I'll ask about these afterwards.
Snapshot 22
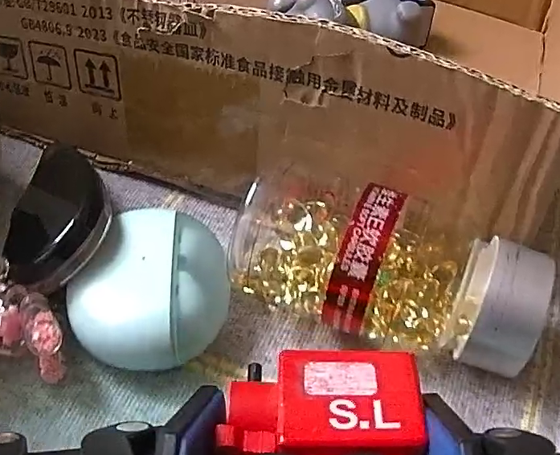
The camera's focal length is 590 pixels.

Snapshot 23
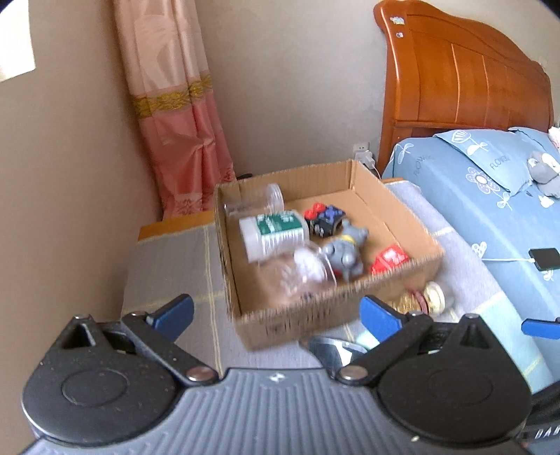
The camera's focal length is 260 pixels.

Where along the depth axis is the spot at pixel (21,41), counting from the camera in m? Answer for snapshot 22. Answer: 0.212
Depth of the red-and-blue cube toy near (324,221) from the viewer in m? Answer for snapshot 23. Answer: 0.370
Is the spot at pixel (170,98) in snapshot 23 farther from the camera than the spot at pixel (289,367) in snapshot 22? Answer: Yes
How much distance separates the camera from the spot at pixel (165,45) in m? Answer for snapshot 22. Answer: 0.189
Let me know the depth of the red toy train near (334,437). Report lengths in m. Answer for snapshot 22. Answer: 0.112
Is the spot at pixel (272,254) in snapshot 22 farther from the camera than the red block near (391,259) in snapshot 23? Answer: No
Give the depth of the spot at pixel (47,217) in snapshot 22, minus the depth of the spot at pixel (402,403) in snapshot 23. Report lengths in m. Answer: 0.127
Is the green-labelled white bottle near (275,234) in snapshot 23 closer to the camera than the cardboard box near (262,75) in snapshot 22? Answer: No
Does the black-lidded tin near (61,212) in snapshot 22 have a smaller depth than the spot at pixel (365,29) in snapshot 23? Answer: Yes
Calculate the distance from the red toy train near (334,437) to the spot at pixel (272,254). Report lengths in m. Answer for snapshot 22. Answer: 0.077
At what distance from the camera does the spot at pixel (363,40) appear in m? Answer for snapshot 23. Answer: 0.802
